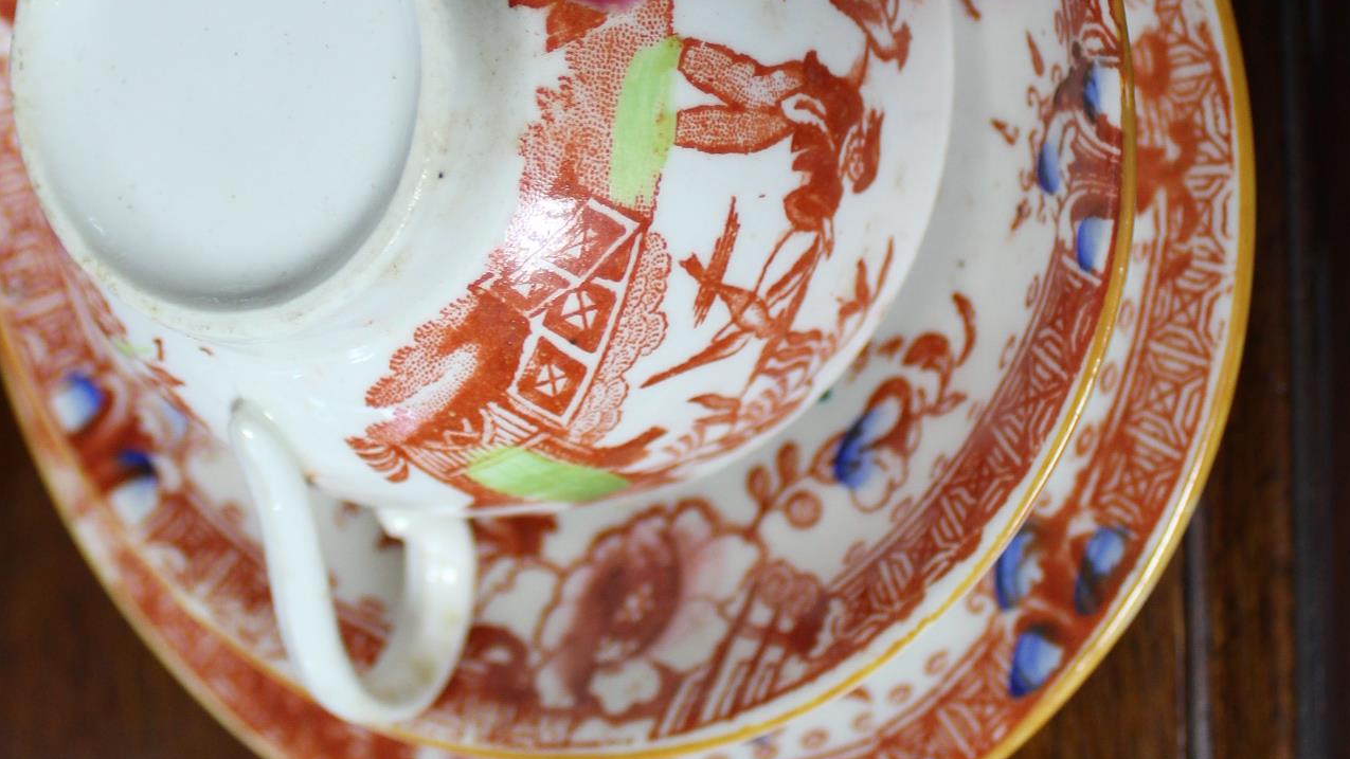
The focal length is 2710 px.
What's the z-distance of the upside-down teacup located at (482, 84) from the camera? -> ~9.2 inches
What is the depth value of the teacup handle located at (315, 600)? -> ~9.8 inches
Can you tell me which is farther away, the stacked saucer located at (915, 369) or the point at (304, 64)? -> the stacked saucer located at (915, 369)
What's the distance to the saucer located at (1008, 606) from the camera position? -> ~10.7 inches
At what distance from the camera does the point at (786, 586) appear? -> ~10.8 inches
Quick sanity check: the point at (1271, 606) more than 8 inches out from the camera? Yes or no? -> yes
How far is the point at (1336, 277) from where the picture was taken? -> ~11.1 inches
